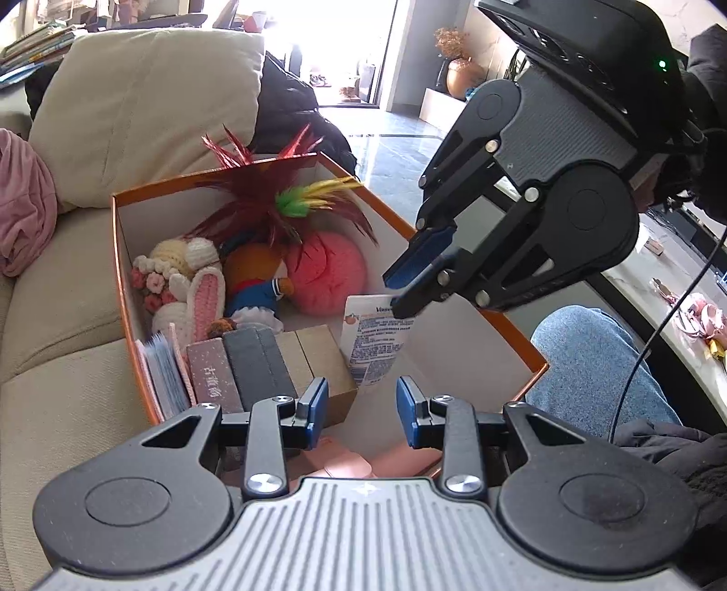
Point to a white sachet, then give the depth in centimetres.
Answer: <375, 338>, 23.1 cm
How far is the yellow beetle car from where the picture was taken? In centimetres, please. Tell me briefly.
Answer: I'd need a view that shows the yellow beetle car, and this one doesn't.
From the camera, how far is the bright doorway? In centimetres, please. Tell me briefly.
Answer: I'd estimate 221.9 cm.
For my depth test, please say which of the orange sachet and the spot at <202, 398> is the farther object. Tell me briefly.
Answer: I don't see any orange sachet in this image.
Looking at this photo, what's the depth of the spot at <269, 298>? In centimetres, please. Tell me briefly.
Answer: The depth is 26.3 cm.
